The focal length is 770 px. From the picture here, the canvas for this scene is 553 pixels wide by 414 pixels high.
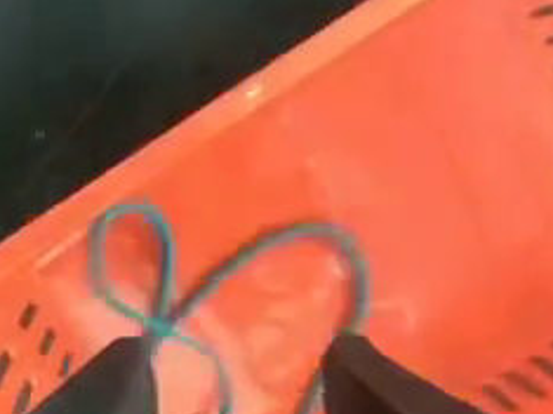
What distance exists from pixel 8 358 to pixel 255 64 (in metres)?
0.088

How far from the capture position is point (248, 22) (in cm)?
18.2

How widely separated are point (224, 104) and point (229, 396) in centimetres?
8.9

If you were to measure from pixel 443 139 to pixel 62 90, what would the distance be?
9.2cm

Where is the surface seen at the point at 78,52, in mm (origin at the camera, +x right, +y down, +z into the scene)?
(-46, -35, 173)

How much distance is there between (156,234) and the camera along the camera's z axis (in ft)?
0.579

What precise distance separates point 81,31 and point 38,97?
0.059ft

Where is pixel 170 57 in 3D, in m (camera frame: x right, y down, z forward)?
(-0.025, -0.035, 0.178)

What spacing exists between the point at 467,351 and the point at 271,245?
0.192 ft

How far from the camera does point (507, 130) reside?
0.638 ft

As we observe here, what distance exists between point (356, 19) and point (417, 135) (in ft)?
0.217

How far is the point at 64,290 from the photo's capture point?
0.565 ft

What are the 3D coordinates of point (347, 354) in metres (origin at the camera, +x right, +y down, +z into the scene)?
(0.009, 0.019, 0.097)

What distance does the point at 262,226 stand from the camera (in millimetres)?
183

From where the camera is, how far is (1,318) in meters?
0.147

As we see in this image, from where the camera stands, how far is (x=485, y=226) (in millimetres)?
197

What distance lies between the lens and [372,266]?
0.191 m

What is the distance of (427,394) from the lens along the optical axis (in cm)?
8.6
